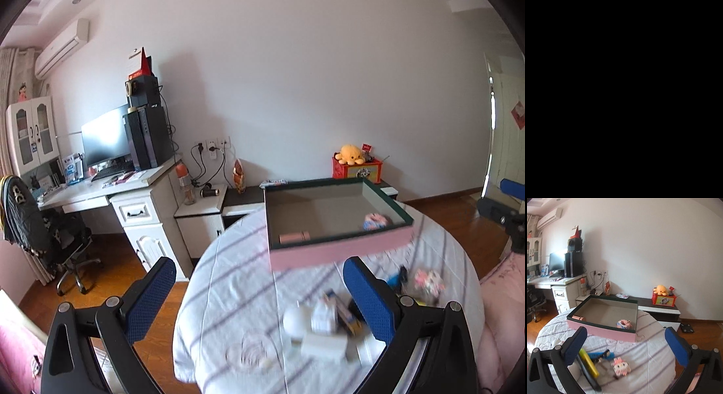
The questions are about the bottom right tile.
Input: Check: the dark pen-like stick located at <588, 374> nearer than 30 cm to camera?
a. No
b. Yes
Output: b.
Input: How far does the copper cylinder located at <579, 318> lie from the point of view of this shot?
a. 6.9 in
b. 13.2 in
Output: b.
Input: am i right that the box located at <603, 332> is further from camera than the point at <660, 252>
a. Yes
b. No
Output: b.
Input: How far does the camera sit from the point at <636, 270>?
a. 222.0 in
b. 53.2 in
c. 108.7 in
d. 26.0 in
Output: b.
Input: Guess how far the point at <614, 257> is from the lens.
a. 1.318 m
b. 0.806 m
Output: a.
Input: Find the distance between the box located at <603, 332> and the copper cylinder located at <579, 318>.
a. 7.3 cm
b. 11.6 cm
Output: b.
